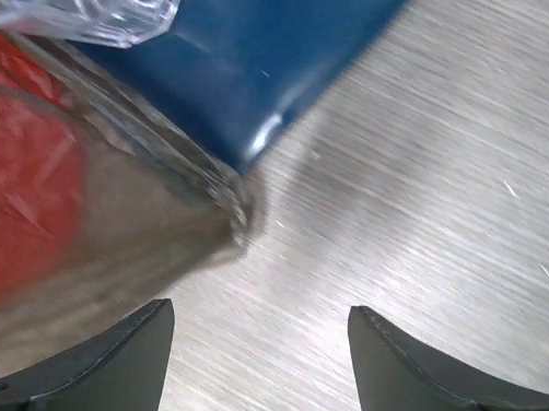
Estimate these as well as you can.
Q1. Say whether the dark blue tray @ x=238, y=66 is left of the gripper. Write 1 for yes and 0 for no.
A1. 1

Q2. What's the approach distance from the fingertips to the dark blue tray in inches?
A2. 5.2

